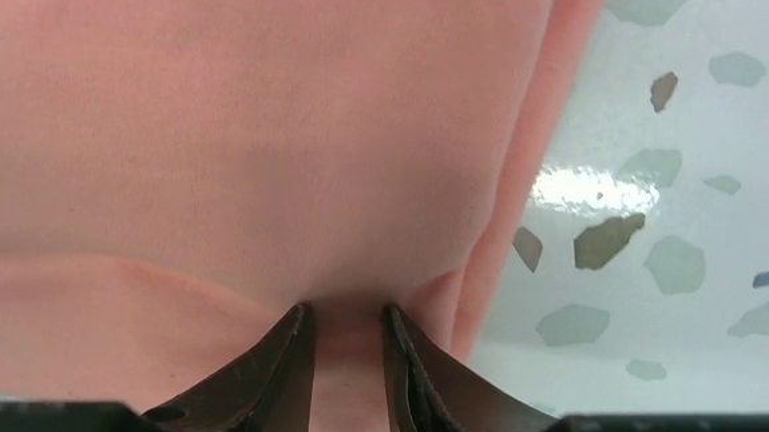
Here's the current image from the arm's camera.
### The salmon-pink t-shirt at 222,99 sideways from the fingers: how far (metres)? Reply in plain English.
I'd say 0.031m to the left.

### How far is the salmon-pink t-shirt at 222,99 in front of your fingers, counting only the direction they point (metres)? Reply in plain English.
0.031m along the approach axis.

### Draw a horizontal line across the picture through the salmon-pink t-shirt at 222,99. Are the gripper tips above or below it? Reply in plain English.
The gripper tips appear below the salmon-pink t-shirt at 222,99 in the picture.

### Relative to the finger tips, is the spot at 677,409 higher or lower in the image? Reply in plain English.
The spot at 677,409 is lower in the image.

